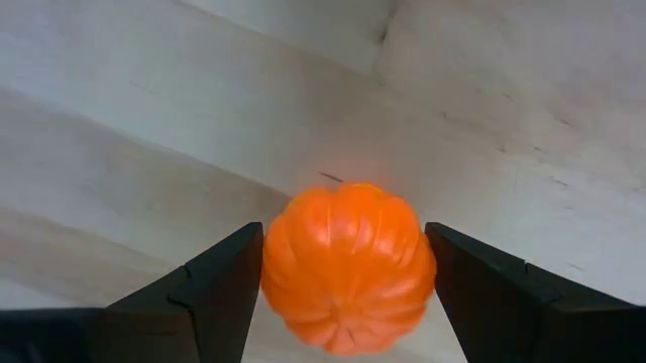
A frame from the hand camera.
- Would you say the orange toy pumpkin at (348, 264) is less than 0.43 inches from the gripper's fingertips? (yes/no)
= no
